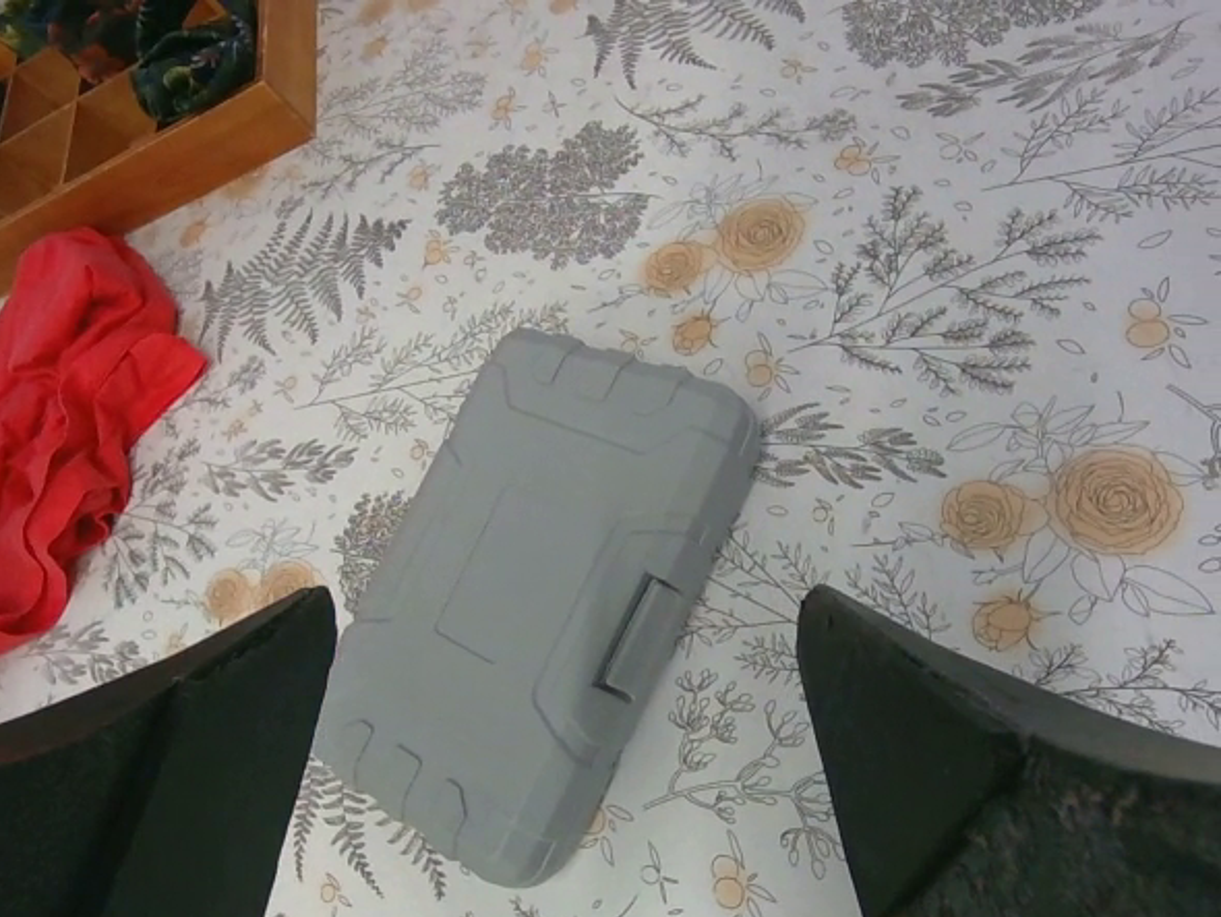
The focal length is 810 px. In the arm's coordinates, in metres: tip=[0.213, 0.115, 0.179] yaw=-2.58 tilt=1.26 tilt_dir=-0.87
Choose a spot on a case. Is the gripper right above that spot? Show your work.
Case: pixel (505, 646)
Spot straight below the gripper: (755, 709)
Error right in the picture ≈ -0.079 m
Error up in the picture ≈ 0.020 m
Picture right, in the arm's axes = (cos(yaw), sin(yaw)) = (cos(-2.58), sin(-2.58)) = (-0.846, -0.533)
Picture up, in the arm's axes = (-sin(yaw), cos(yaw)) = (0.533, -0.846)
Move = error right · picture right + error up · picture up = -0.079 · (-0.846, -0.533) + 0.020 · (0.533, -0.846) = (0.077, 0.025) m
Goal = tip + move = (0.213, 0.115) + (0.077, 0.025) = (0.290, 0.140) m
Distance to move = √(0.077² + 0.025²) = 0.081 m
Lined up (within 0.02 m)? 0.081 ≥ 0.02, so no
